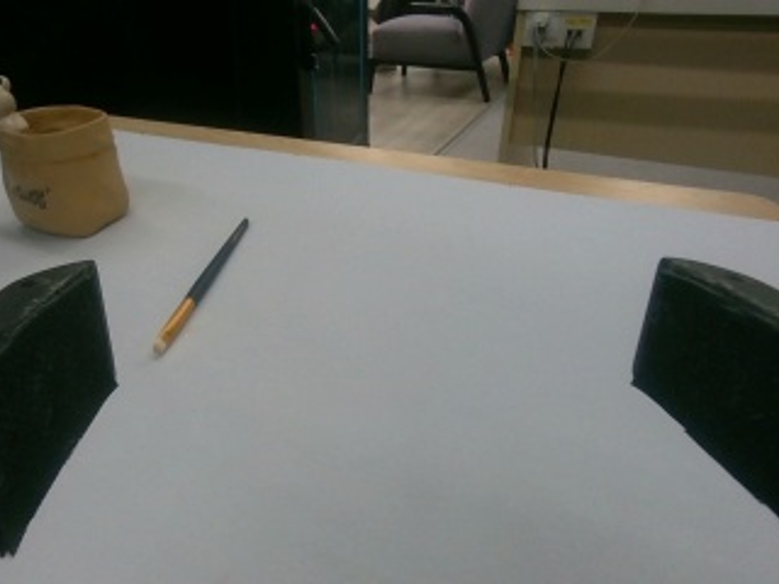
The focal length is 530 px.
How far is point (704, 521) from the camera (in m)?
0.181
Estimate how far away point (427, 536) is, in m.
0.183
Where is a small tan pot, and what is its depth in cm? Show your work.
Position in the image: (62, 166)
Opposite edges: (4, 186), (115, 158)
Size in the image = √((115 - 4)² + (186 - 158)²) = 114 px
True size ≈ 8.0 cm
Depth = focal length × true size / size in the image = 530 × 8.0 / 114 = 37.2 cm
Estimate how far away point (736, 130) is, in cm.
129.7
